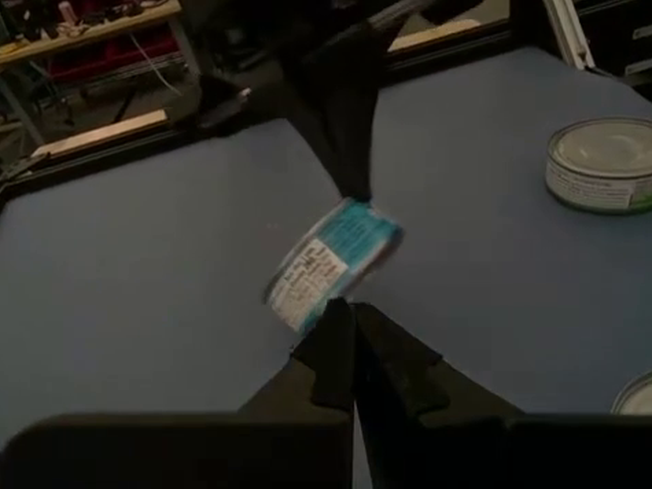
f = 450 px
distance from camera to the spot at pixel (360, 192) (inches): 9.2
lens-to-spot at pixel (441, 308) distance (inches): 11.4
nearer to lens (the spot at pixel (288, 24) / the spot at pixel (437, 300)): spot at pixel (288, 24)
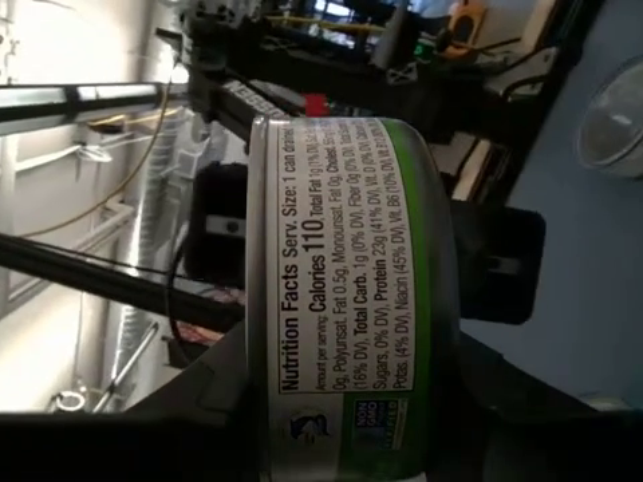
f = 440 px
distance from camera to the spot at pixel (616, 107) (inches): 13.1
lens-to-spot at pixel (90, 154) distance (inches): 128.9
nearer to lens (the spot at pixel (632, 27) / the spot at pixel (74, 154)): spot at pixel (632, 27)
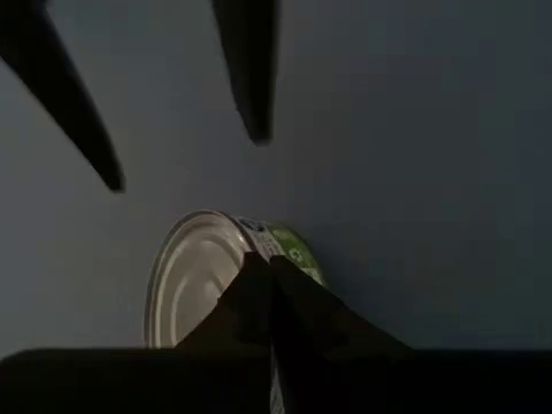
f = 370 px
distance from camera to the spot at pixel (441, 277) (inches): 5.9
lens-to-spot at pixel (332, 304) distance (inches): 3.0
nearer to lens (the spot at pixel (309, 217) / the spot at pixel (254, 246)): spot at pixel (254, 246)
